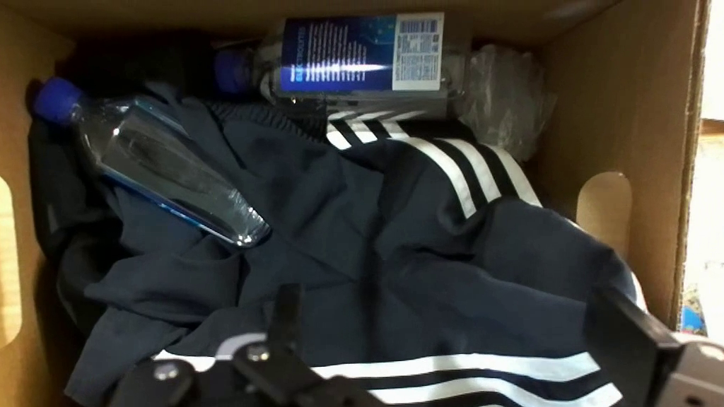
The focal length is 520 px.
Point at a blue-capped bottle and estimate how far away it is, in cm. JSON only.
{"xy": [136, 142], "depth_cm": 36.7}
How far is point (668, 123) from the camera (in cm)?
26.9
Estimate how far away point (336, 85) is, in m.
0.335
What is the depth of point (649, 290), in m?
0.289
